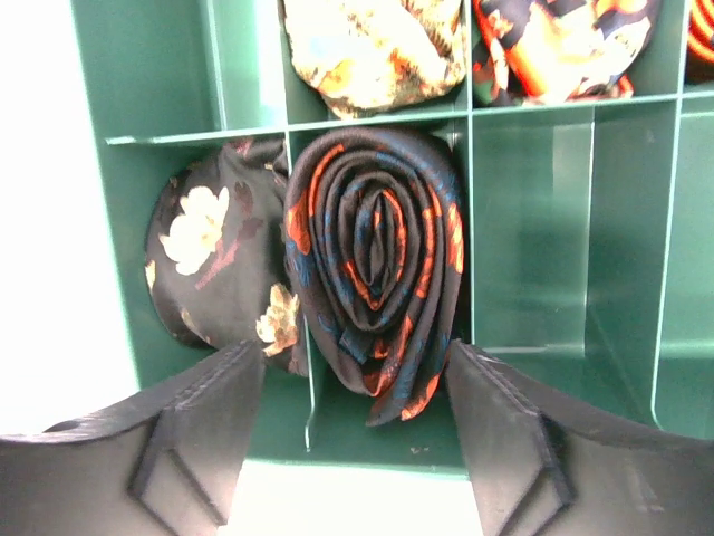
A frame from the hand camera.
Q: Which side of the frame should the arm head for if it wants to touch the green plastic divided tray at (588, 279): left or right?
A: right
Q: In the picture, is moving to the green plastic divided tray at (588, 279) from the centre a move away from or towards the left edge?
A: away from
